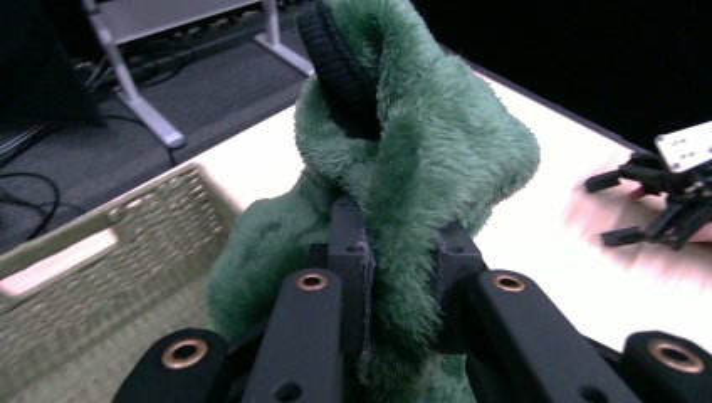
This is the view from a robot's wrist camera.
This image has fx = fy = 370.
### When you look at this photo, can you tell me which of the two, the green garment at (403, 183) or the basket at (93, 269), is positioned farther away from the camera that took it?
Of the green garment at (403, 183) and the basket at (93, 269), the more distant from the viewpoint is the basket.

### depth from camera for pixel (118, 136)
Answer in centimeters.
The distance between the lens and pixel (118, 136) is 145.9 cm.

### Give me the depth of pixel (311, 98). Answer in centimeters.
The camera sees pixel (311, 98) at a depth of 13.4 cm.

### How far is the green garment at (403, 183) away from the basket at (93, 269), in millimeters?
The actual distance between the green garment at (403, 183) and the basket at (93, 269) is close to 344 mm.

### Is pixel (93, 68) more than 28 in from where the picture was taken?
yes

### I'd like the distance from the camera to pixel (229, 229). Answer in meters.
Seen from the camera, pixel (229, 229) lies at a depth of 0.383 m.

